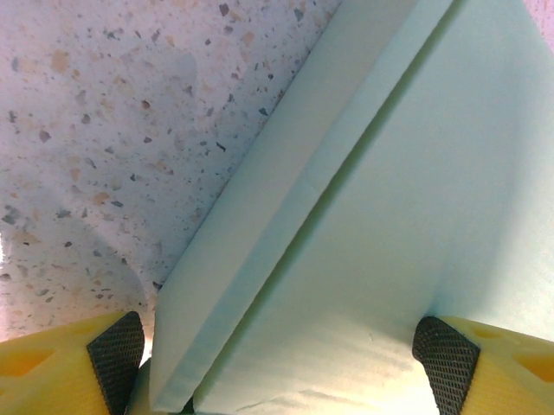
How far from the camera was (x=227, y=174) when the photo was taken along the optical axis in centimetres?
9.4

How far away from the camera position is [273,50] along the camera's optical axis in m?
0.089

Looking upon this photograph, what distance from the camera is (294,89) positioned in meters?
0.089

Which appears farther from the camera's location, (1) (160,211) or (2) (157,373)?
(1) (160,211)

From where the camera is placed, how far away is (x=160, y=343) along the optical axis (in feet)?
0.254

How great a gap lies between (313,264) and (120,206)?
0.052 m

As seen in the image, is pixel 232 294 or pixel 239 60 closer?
pixel 232 294

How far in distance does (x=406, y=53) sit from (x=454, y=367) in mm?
70

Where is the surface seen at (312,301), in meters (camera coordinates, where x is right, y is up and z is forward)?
(0.008, -0.021, 0.073)

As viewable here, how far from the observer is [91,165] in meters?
0.081

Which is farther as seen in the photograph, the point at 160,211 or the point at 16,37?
the point at 160,211

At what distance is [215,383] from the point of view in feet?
0.226

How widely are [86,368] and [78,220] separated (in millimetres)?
36

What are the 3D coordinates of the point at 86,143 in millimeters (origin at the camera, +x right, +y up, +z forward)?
(-45, 15, 80)

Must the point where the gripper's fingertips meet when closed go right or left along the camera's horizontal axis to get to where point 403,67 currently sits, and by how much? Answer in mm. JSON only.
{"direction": "right", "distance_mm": 24}

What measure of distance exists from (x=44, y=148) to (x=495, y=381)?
106 mm

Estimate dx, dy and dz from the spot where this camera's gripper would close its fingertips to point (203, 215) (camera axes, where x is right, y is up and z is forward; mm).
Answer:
(-22, 32, 3)

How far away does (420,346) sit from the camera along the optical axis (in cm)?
9.4

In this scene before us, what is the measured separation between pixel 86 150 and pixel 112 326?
0.042 metres

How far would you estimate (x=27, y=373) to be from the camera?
0.060m

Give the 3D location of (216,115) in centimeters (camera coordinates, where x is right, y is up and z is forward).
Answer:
(-1.6, 2.4, 8.9)

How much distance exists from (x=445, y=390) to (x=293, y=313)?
1.73 inches

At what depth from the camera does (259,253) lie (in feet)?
0.208

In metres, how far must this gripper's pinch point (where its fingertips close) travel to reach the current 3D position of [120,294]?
0.046
